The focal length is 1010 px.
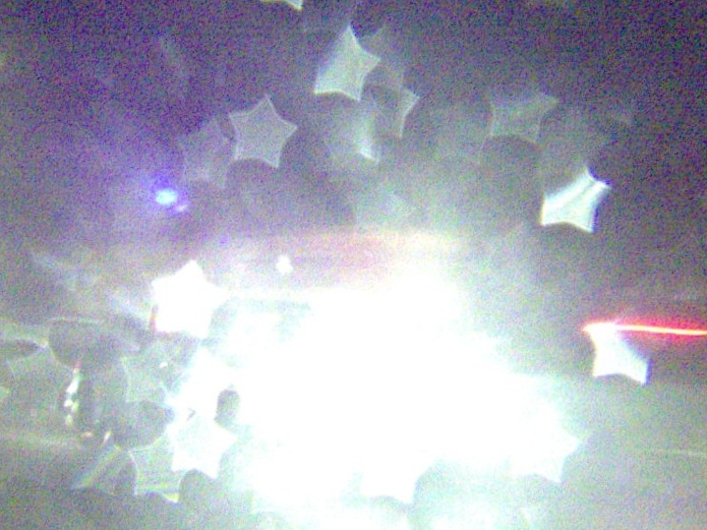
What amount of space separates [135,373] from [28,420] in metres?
1.54

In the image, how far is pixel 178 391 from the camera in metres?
8.79

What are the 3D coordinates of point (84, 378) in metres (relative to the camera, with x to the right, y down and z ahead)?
(-2.52, 1.04, 9.27)

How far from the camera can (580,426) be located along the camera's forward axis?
10971 millimetres

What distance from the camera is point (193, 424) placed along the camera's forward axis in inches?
352

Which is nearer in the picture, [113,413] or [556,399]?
[113,413]

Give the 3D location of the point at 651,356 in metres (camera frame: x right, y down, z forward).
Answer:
(4.06, 1.23, 14.39)

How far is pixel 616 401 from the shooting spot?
13.1 m

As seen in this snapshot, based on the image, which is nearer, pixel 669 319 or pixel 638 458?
pixel 638 458

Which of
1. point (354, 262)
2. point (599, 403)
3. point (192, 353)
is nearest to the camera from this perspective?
point (192, 353)

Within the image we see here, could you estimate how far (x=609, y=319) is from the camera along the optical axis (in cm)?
1474

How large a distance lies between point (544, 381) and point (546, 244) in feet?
99.5

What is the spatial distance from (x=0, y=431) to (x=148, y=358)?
9.17 feet

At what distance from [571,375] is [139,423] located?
795 cm

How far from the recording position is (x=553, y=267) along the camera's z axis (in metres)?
46.0

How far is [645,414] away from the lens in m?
11.8

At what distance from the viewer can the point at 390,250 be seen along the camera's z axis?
3201cm

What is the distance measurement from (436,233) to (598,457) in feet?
72.6

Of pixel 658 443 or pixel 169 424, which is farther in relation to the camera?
pixel 658 443

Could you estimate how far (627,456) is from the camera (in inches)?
352

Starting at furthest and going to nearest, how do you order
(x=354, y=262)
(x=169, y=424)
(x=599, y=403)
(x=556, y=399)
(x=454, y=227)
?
(x=354, y=262) > (x=454, y=227) > (x=556, y=399) > (x=599, y=403) > (x=169, y=424)

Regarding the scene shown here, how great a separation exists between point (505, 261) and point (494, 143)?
41.3m

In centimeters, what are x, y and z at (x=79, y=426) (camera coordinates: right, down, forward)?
(-256, 147, 926)
